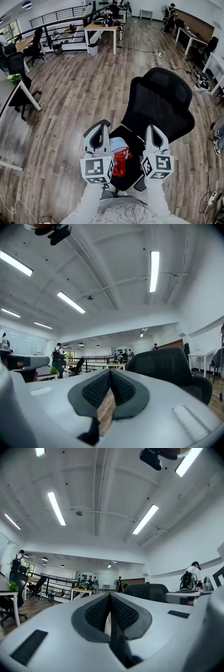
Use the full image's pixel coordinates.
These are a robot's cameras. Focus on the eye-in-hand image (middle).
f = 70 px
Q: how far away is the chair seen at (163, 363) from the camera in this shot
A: 0.256 meters.
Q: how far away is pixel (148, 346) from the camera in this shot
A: 4.542 meters.
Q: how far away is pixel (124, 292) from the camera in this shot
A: 2.538 meters.
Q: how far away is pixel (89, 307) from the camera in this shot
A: 3.365 meters.
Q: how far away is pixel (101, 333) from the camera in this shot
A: 3.471 meters.
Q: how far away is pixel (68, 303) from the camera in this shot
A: 2.891 meters.
